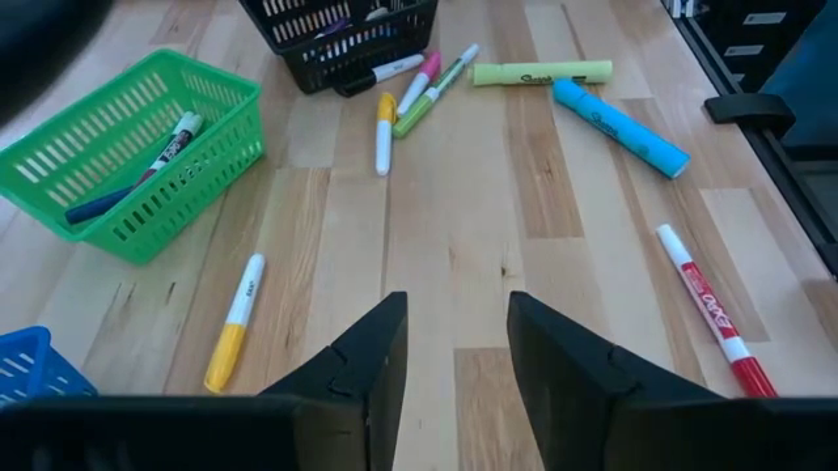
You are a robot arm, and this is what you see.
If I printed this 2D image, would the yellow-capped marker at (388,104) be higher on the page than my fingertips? yes
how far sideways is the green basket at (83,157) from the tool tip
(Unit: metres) left by 0.261 m
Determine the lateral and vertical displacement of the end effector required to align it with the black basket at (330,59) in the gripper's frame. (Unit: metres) left by 0.090 m / up by 0.077 m
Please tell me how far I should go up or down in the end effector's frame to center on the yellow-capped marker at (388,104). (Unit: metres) up by 0.041 m
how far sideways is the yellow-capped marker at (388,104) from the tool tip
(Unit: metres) left by 0.039 m
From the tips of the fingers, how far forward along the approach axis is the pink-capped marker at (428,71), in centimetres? approximately 29.9 cm
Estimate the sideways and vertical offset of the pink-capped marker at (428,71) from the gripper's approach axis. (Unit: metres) left by 0.005 m / up by 0.068 m
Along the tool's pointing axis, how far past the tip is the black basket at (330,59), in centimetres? approximately 29.9 cm
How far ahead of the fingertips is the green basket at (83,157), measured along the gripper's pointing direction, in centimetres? approximately 21.4 cm
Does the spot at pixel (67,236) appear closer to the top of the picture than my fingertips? yes
